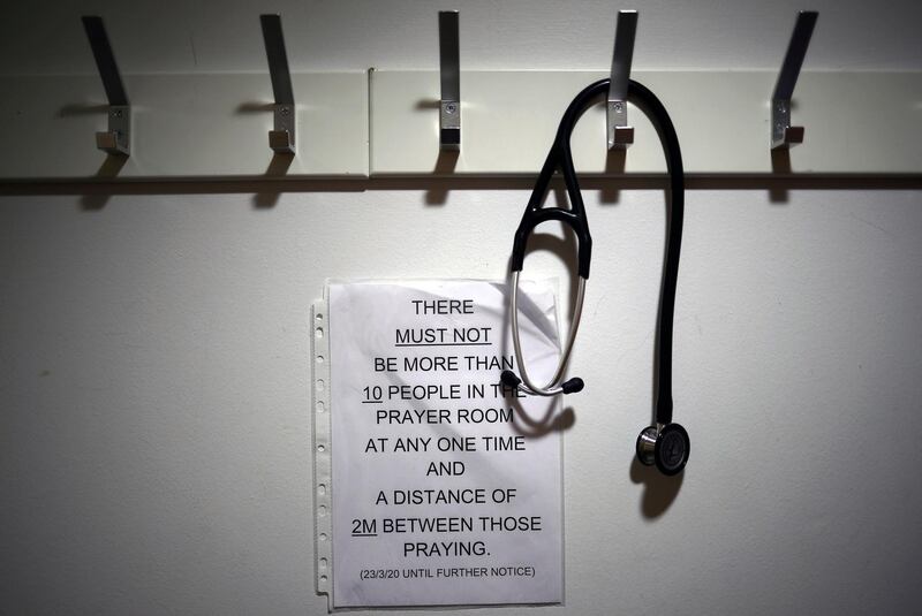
### For a two-finger grasp, how wide is the stethoscope? A rough figure will do.
6 inches

### I need the width of the printed sign. A rough figure will do.
8 inches

### Estimate the actual length of the metal coat hook at [113, 91]. A rough figure will do.
5 inches

